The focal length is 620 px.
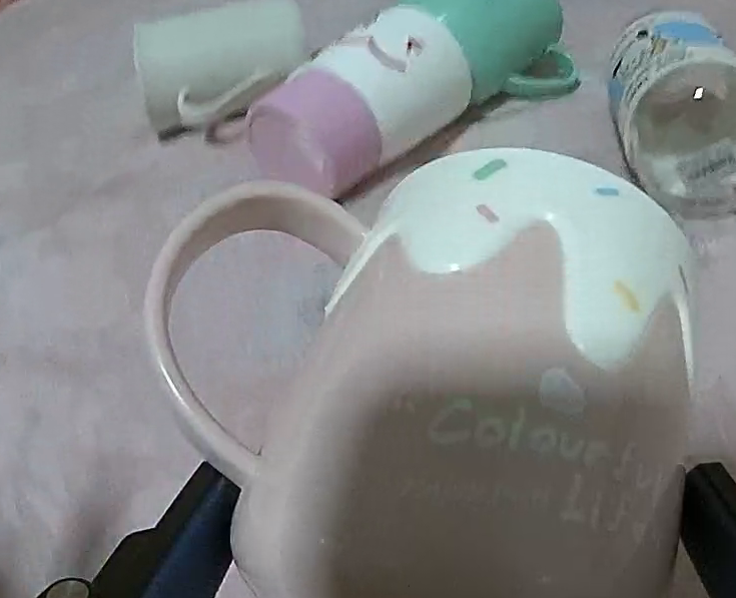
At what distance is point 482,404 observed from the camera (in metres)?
0.086

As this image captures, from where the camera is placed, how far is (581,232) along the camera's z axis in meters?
0.100

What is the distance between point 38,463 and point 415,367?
0.672 ft

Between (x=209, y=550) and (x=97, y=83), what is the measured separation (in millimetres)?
510

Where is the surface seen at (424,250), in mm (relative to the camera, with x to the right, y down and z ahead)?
(9, -8, 103)

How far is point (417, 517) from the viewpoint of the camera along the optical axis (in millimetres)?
83

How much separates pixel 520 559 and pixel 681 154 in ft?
0.788

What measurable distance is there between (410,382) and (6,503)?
208mm

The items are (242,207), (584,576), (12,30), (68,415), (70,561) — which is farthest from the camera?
(12,30)

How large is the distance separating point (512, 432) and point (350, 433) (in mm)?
24

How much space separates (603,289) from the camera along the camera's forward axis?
9.3 cm

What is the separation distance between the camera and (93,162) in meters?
0.393

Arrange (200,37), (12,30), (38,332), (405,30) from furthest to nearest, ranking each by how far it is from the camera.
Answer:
(12,30) > (200,37) > (405,30) > (38,332)

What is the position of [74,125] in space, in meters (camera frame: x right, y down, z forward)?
(-0.240, -0.136, 0.442)

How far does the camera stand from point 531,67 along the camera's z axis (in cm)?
36.3

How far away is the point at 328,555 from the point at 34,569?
170 mm

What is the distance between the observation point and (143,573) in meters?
0.080

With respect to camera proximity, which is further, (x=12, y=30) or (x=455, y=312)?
(x=12, y=30)

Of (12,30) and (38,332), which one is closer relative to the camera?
(38,332)

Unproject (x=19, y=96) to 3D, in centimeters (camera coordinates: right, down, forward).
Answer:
(-35.3, -19.5, 51.8)

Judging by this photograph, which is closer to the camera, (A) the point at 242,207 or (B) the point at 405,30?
(A) the point at 242,207

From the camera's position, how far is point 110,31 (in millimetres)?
590

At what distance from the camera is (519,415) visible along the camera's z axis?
0.279ft
